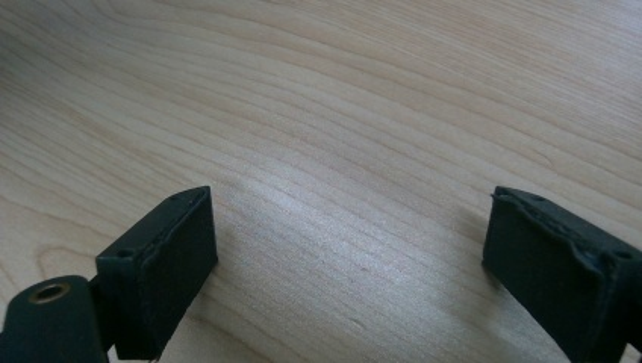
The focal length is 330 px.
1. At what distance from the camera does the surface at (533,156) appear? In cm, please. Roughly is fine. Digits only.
11
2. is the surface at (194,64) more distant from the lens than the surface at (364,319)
Yes.
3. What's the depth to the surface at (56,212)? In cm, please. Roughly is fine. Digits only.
11
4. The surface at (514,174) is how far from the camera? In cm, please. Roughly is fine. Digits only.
11
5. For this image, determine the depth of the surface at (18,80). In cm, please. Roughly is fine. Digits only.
13
